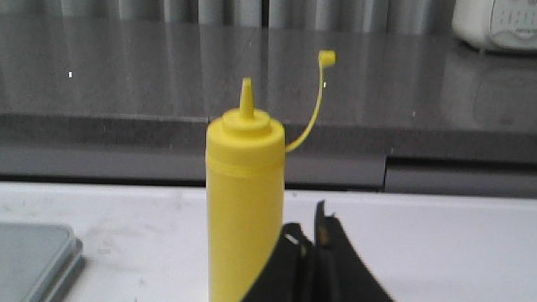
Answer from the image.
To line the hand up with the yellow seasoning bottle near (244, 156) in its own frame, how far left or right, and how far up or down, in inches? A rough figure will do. left 2 in, down 3 in
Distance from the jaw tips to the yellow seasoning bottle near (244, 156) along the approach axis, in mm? approx. 226 mm
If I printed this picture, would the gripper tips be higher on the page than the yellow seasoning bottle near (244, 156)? no
